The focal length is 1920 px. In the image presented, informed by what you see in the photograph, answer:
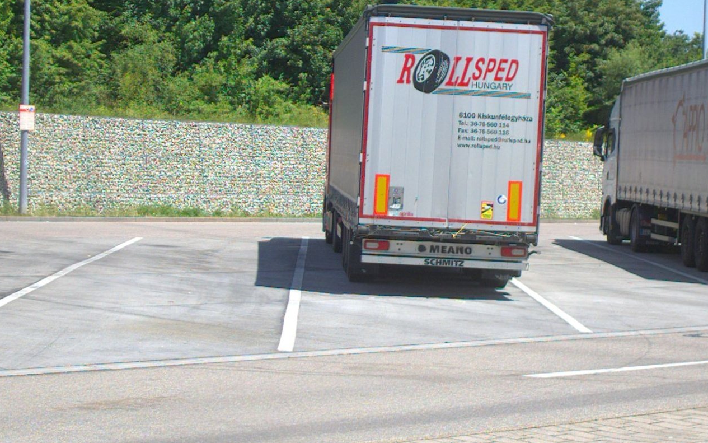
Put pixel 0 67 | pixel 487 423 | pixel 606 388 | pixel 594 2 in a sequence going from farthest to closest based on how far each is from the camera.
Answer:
pixel 594 2
pixel 0 67
pixel 606 388
pixel 487 423

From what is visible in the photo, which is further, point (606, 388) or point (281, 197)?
point (281, 197)

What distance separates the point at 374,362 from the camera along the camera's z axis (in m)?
17.8

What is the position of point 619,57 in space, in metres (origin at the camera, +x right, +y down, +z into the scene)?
(9.72, -5.96, 70.44)

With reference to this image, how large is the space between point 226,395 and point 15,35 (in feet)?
123

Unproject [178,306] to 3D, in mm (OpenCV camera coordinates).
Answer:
(-2156, 1034, 23589)

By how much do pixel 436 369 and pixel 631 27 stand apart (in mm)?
55406

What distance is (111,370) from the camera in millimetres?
16878

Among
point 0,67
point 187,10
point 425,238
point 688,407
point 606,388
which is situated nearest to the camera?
point 688,407

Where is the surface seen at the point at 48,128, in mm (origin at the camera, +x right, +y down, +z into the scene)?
(-7636, -2314, 47963)

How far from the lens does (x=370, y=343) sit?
2020 centimetres

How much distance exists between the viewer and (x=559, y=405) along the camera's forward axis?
13900mm

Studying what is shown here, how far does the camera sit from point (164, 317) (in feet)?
72.2

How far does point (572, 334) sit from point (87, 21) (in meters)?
32.9

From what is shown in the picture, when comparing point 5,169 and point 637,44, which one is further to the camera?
point 637,44

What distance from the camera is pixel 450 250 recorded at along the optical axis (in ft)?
88.5

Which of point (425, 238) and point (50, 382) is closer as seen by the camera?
point (50, 382)

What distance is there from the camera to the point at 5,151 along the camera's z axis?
48053 millimetres

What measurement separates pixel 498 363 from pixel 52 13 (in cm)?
3672

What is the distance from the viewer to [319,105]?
190 ft

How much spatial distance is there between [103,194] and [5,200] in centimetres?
309

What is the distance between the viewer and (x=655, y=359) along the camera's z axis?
18713mm

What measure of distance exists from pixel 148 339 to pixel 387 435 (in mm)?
7769
